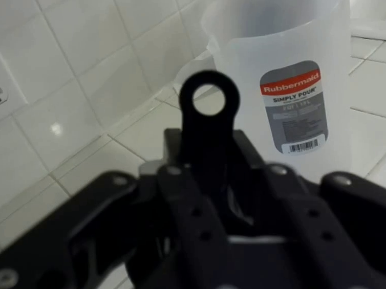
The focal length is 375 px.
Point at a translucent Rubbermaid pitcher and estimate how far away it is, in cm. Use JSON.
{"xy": [285, 58], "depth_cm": 30.4}
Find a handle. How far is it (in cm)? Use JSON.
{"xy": [209, 128], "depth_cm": 15.6}
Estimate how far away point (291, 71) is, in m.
0.31
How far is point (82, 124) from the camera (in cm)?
61.7
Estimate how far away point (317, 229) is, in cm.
9.1
